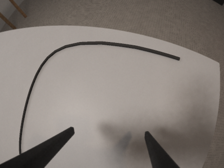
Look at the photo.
> What is the depth value of the spot at (95, 164)?
1. 12.9 cm 2. 25.1 cm 3. 6.6 cm 4. 3.4 cm
1
> camera to the spot at (124, 91) distance pls
1. 8.6 cm 2. 26.4 cm 3. 15.0 cm
3
> How far away does the spot at (75, 95) sit from the point where this was shot?
1. 16.1 cm 2. 24.1 cm 3. 36.2 cm
1
> is the spot at (163, 89) further away than 8 cm from cam
1. No 2. Yes
2
> the depth at the spot at (66, 100)?
1. 10.6 cm 2. 24.5 cm 3. 37.2 cm 4. 16.1 cm
4
> What's the distance from my viewpoint to the spot at (74, 124)?
1. 14.9 cm 2. 30.3 cm
1
